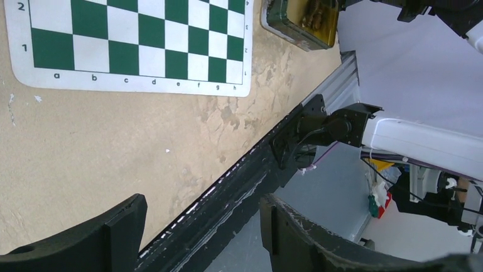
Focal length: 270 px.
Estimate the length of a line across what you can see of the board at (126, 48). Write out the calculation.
True size ≈ 33.3 cm
Edge pixels: (9, 48), (251, 48)
Apparent size = 251 − 9 = 242 px
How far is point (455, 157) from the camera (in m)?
0.377
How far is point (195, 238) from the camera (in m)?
0.435
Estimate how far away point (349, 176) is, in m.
0.785
